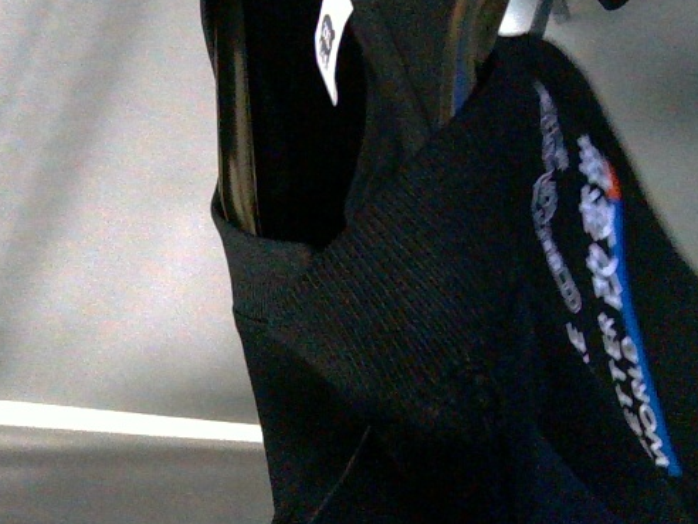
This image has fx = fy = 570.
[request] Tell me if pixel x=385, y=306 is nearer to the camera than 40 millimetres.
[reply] No
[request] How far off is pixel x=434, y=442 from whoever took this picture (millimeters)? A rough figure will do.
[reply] Pixel x=434, y=442 appears at a camera distance of 65 millimetres.
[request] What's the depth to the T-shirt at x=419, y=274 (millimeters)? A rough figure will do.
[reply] The camera sees the T-shirt at x=419, y=274 at a depth of 64 millimetres.
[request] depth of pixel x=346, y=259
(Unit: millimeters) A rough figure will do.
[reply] The depth at pixel x=346, y=259 is 67 millimetres.
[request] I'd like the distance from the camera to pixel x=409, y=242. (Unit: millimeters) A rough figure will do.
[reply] The range from the camera to pixel x=409, y=242 is 65 millimetres.
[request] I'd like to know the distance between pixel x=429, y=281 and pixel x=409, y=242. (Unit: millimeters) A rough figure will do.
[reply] The distance from pixel x=429, y=281 to pixel x=409, y=242 is 5 millimetres.
